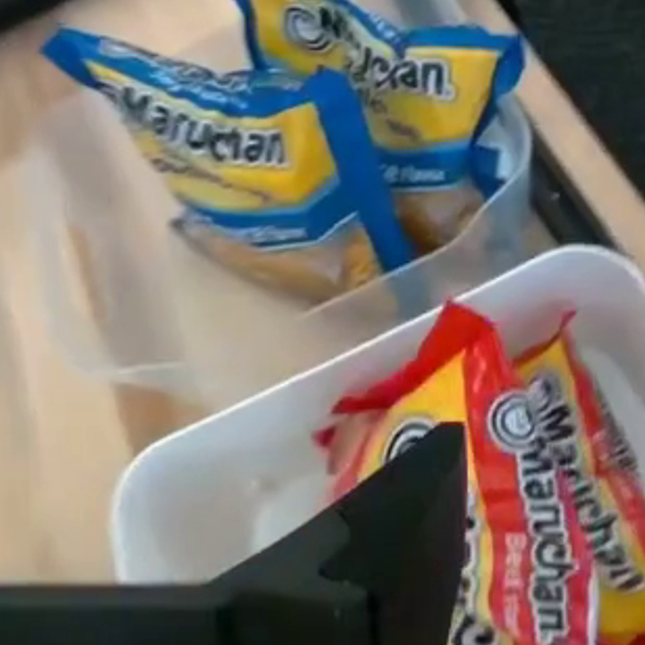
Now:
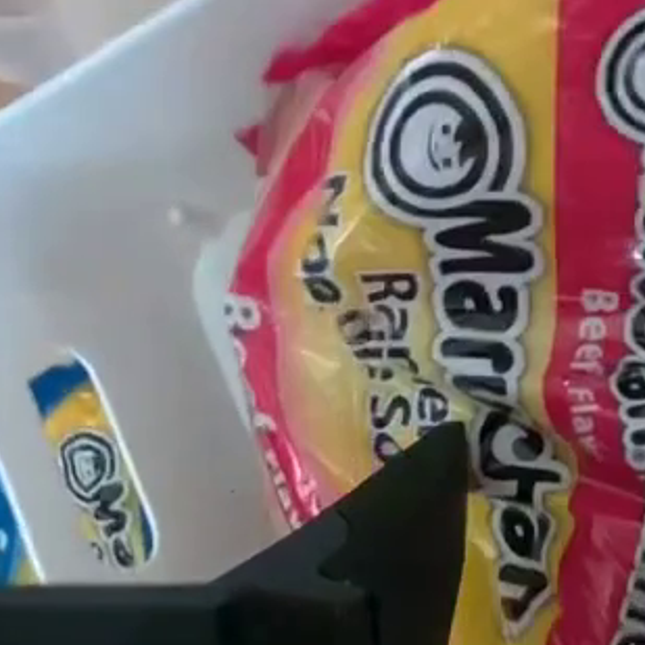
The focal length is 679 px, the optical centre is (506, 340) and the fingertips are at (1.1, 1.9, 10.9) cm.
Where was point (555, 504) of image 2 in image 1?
out of view
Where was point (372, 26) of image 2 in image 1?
[389, 398]
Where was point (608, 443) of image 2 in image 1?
[526, 632]
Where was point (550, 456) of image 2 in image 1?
out of view
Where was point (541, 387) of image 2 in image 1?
[487, 600]
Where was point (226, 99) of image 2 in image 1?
[309, 419]
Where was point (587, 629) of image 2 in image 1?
out of view
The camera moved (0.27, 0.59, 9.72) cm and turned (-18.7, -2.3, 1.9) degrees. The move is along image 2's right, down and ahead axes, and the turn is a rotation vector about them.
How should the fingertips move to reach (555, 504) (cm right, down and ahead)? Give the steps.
Match in image 1: out of view, so can't triangulate
Estimated depth ≈ 9.7 cm
Right of the camera = (x - centre x) · depth / focal length = (555 - 506) · 9.7 / 679 = 0.7 cm
Down from the camera = (y - centre y) · depth / focal length = (504 - 340) · 9.7 / 679 = 2.3 cm
From the fingertips = (right, down, depth) - fingertips = (0.7, 2.3, 9.7) - (1.1, 1.9, 10.9) = (-0.4, 0.4, -1.2) cm
If I closed now, would that point be between the fingertips? yes
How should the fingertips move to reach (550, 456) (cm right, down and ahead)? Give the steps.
Match in image 1: out of view, so can't triangulate
Estimated depth ≈ 9.8 cm
Right of the camera = (x - centre x) · depth / focal length = (550 - 506) · 9.8 / 679 = 0.6 cm
Down from the camera = (y - centre y) · depth / focal length = (456 - 340) · 9.8 / 679 = 1.7 cm
From the fingertips = (right, down, depth) - fingertips = (0.6, 1.7, 9.8) - (1.1, 1.9, 10.9) = (-0.5, -0.2, -1.1) cm
If I closed now, would that point be between the fingertips? yes
